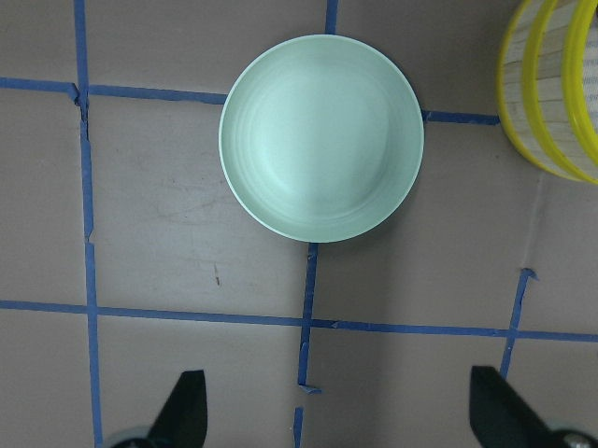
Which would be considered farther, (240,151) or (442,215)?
(442,215)

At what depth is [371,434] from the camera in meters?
0.537

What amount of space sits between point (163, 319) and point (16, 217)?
18.9 cm

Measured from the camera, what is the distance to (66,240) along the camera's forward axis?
466mm

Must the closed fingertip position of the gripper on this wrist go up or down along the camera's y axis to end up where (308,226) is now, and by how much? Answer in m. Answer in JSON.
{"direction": "up", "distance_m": 0.057}

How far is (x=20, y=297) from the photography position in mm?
480

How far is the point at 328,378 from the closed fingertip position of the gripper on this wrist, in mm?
377

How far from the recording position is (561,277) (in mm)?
491

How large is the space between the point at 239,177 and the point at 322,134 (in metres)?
0.095

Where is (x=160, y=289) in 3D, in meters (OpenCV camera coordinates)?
(-0.157, 0.071, 0.482)

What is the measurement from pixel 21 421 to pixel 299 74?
520mm

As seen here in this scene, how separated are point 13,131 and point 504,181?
50.9 centimetres

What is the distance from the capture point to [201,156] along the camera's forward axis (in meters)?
0.448

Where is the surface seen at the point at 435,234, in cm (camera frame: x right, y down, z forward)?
(14.7, 1.0, 47.5)

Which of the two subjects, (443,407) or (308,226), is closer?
(308,226)

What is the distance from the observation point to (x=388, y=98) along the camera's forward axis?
0.428 m

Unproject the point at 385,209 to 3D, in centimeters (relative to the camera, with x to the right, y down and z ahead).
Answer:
(8.6, -1.7, 44.4)

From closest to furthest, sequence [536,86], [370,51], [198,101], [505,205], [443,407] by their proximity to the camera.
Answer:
[536,86] → [370,51] → [198,101] → [505,205] → [443,407]

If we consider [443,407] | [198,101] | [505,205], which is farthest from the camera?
[443,407]

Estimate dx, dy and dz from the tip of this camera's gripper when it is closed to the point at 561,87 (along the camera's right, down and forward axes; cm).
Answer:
(18.4, -16.2, 16.6)

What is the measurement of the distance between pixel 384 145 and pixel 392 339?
0.737ft

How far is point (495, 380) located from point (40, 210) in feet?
1.541

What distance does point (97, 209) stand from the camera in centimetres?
45.8

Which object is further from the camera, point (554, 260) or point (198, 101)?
point (554, 260)

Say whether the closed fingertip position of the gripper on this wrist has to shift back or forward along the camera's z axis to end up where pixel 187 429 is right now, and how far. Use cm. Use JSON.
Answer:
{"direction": "back", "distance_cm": 3.6}

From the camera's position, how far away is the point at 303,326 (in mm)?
498

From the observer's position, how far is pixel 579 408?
535mm
